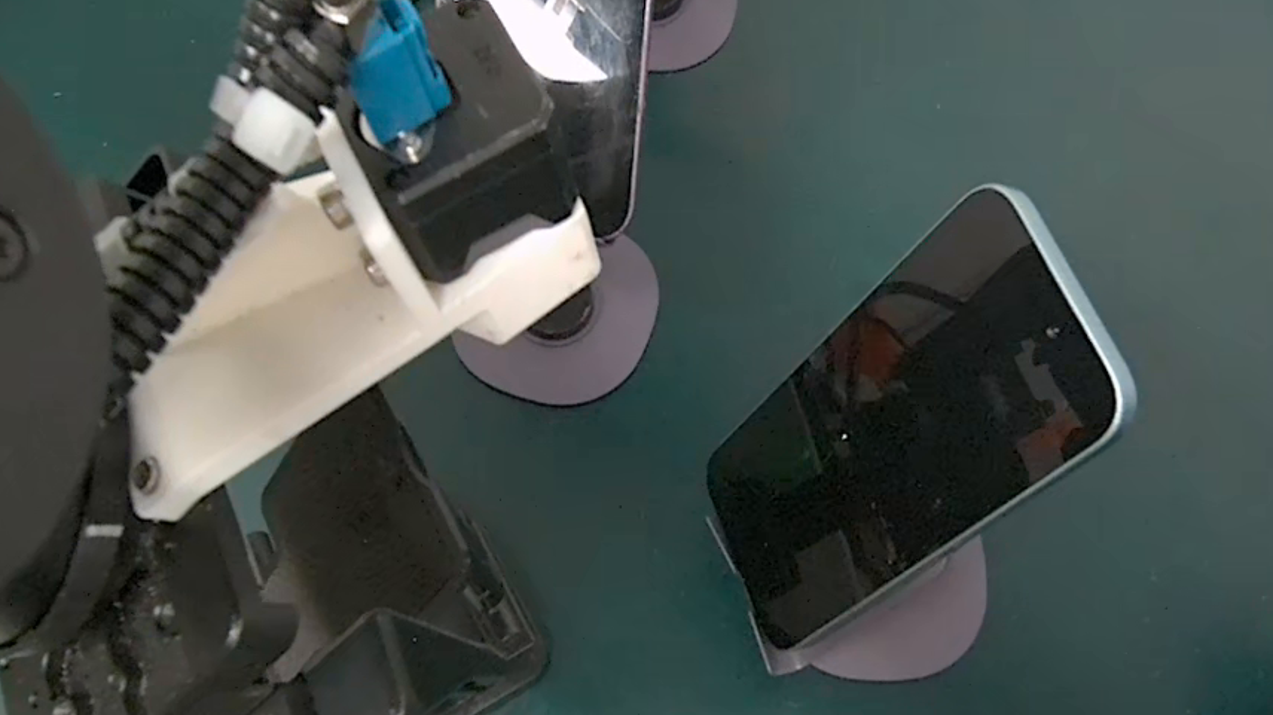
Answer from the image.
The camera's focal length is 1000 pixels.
Question: How wide is the glossy blue-rimmed phone @ (918, 425), for grasping purposes? A rough figure will do.
Answer: 7 centimeters or so.

Question: How far does the camera sit from the glossy blue-rimmed phone @ (918, 425)? A rough figure will do.
Answer: Estimated at 28 centimeters.

